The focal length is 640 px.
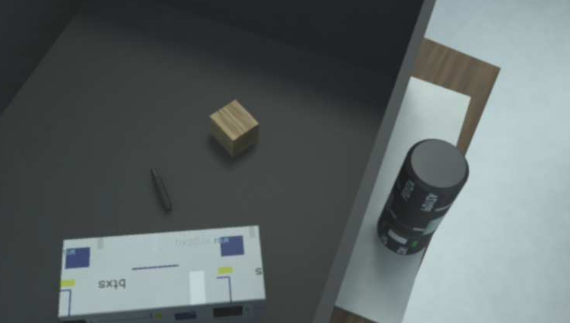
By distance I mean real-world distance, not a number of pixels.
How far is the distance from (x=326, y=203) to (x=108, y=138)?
0.237 m

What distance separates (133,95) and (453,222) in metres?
0.856

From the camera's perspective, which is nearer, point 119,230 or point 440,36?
point 119,230

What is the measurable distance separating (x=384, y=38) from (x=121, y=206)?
0.326 meters

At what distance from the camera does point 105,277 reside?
0.500 m

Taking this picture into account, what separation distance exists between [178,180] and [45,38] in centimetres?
23.0

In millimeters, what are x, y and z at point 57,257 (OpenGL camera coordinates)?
(-213, -90, -602)

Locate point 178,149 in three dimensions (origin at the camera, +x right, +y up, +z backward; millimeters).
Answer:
(-111, 12, -670)

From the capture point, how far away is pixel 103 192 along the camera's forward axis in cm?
64.0

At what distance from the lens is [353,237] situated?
44.9cm

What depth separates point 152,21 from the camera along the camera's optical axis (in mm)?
757

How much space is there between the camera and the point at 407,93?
0.731 m

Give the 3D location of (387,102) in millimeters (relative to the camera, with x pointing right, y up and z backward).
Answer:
(114, 66, -719)

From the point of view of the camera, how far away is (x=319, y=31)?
717 millimetres

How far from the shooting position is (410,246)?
607mm

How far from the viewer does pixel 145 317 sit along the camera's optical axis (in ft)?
1.661

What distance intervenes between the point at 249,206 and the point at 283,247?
5.5 centimetres

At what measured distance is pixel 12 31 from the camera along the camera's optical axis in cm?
64.8

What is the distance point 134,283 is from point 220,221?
0.147 meters
